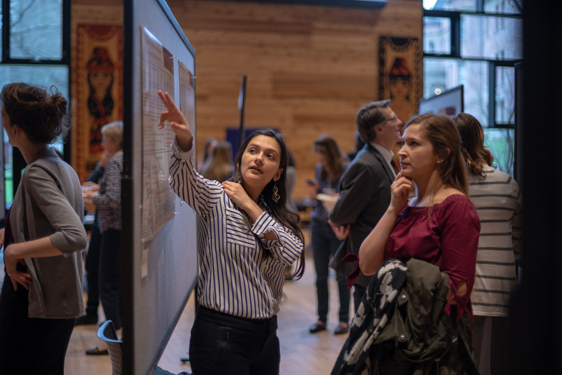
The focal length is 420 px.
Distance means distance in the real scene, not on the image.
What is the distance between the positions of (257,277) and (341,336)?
94.9 inches

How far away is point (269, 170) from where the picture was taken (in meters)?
1.49

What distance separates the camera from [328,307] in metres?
4.05

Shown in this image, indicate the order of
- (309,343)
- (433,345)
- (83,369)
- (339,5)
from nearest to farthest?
(433,345), (83,369), (309,343), (339,5)

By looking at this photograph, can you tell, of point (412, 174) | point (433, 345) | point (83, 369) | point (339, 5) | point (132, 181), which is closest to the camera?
point (132, 181)

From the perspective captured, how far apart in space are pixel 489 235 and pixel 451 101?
1.53 metres

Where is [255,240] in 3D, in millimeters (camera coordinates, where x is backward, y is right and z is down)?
(-1394, -87, 177)

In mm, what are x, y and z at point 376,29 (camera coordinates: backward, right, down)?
(-8250, 1887, -3137)

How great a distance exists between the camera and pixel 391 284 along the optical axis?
1.30 m

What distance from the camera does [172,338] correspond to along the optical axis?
135 inches

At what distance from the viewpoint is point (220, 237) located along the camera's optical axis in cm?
138

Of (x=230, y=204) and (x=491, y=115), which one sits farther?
(x=491, y=115)

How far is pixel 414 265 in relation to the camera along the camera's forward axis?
1.29 meters

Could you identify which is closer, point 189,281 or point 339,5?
point 189,281

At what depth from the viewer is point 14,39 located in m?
5.92

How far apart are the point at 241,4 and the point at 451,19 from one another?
145 inches

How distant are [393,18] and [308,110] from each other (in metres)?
2.50

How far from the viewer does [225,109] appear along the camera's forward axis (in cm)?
779

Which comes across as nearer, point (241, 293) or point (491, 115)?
point (241, 293)

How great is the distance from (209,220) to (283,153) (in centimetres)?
38

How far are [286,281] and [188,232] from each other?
3202 millimetres

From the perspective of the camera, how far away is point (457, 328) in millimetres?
1322

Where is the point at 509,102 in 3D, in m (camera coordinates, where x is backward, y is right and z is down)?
(-5.14, 2.82, -1.05)
